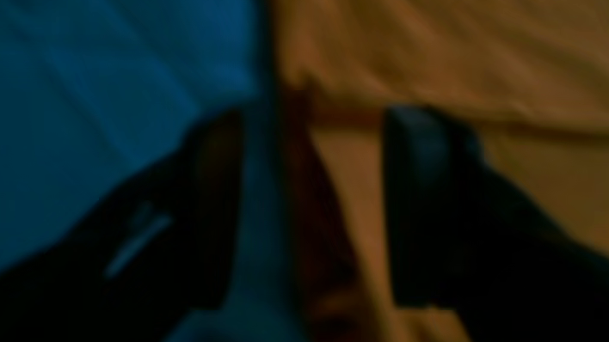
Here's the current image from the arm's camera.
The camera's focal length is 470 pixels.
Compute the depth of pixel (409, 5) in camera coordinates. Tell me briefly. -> 20.9 cm from the camera.
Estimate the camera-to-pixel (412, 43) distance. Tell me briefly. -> About 20.7 cm from the camera.
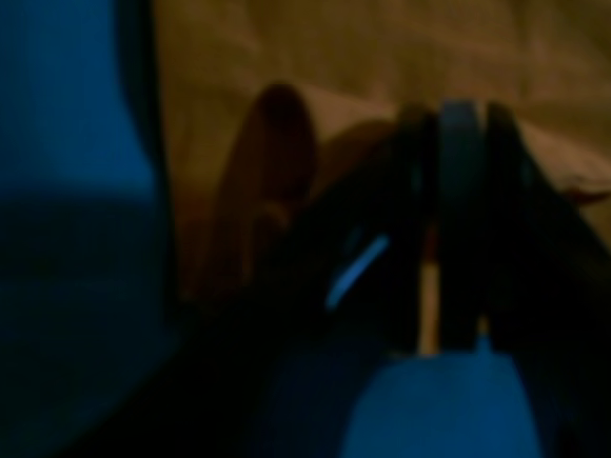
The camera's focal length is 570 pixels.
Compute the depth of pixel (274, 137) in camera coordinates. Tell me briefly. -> 14.2 cm from the camera.
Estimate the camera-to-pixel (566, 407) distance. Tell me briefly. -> About 6.8 cm from the camera.
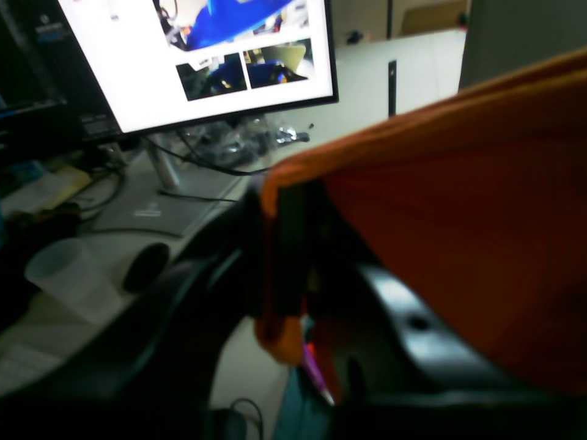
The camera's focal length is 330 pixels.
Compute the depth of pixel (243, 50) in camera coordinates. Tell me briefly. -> 53.4 cm from the camera.
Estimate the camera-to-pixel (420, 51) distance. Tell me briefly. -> About 118.8 cm from the camera.
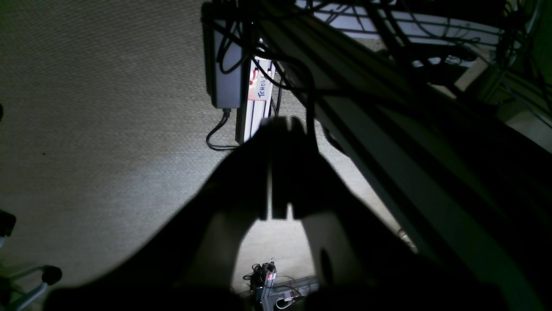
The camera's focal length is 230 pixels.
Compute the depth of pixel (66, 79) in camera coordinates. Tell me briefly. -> 52.5 cm from the camera.
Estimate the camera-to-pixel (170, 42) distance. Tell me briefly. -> About 53.2 cm from the camera.
